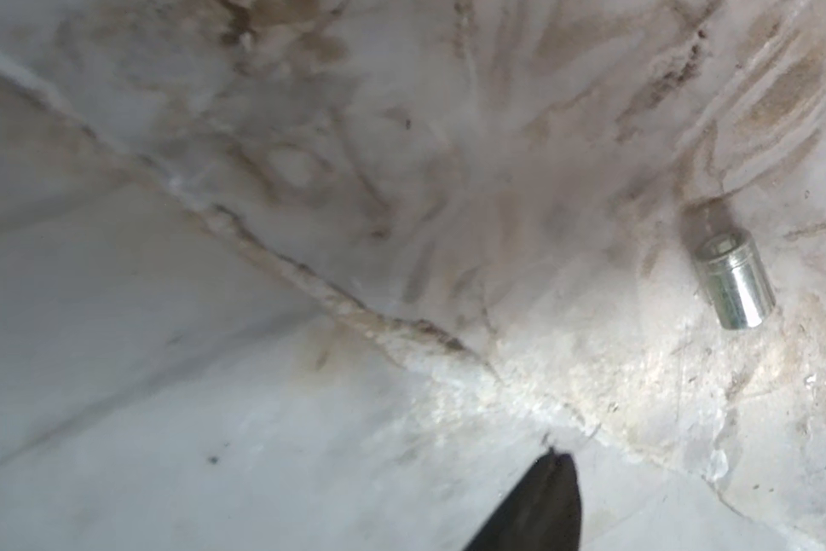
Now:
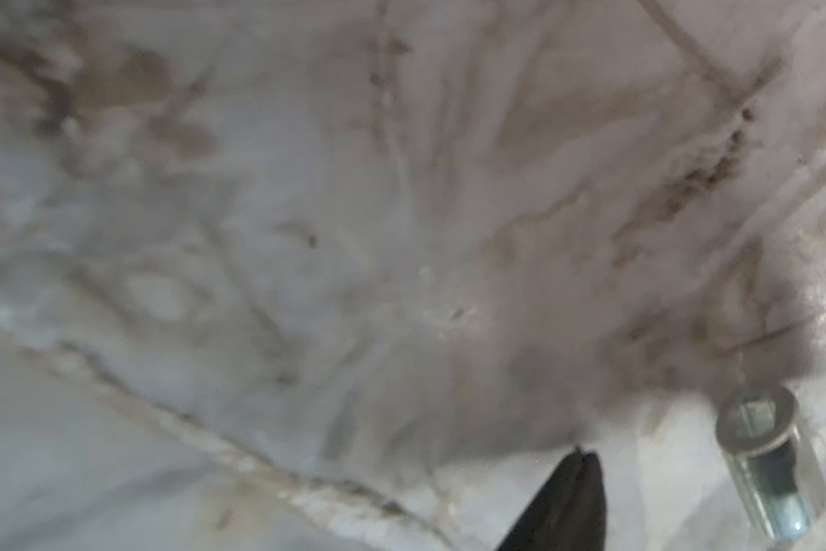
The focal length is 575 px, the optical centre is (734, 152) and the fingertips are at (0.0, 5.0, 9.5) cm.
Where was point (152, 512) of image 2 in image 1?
[264, 353]
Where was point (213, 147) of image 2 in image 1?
[344, 54]
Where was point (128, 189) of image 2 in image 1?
[280, 85]
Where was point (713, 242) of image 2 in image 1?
[683, 124]
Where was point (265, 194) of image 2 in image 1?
[377, 89]
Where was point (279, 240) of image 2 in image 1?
[383, 122]
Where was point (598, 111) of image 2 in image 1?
[604, 30]
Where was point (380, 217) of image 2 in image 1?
[456, 105]
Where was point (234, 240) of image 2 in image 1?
[352, 122]
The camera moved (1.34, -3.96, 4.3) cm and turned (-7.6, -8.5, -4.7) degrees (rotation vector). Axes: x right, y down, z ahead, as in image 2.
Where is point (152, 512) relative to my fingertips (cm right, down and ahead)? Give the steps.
Match in image 1: (264, 353)
Lens distortion: small
With the camera's turn undone = (264, 353) rotated by (7.6, 8.5, 4.7) degrees = (393, 225)
Parallax in y = 225 - 512 = -287 px
Pixels from centre = 225 - 152 = 73 px
Depth = (focal length * move down - pixels from centre * move ahead) / parallax = (575 * (-3.96) - 73 * 4.3) / (-287) = (-2277 - 313.9) / (-287) = -2590.9 / (-287) = 9.0 cm
Right of the camera ≈ -9.2 cm
Down from the camera ≈ 5.3 cm
Offset = (right, down, depth) - fingertips = (-9.2, 5.3, 9.0) - (0.0, 5.0, 9.5) = (-9.2, 0.3, -0.5) cm
If I closed now, would that point be between the fingertips? no
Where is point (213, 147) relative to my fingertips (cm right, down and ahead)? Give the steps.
Match in image 1: (344, 54)
Lens distortion: small
With the camera's turn undone = (344, 54) rotated by (7.6, 8.5, 4.7) degrees = (459, -42)
Parallax in x = 459 - 213 = 246 px
Pixels from centre = 459 - 734 = -275 px
Depth = (focal length * move right - pixels from centre * move ahead) / parallax = (575 * 1.34 - (-275) * 4.3) / 246 = (770.5 - (-1182.5)) / 246 = 1953 / 246 = 7.9 cm
Right of the camera = (x - centre x) * depth / focal length = (213 - 734) * 7.9 / 575 = -7.2 cm
Down from the camera = (y - centre y) * depth / focal length = (147 - 152) * 7.9 / 575 = -0.1 cm
Offset = (right, down, depth) - fingertips = (-7.2, -0.1, 7.9) - (0.0, 5.0, 9.5) = (-7.2, -5.1, -1.6) cm
If I closed now, would that point be between the fingertips? no
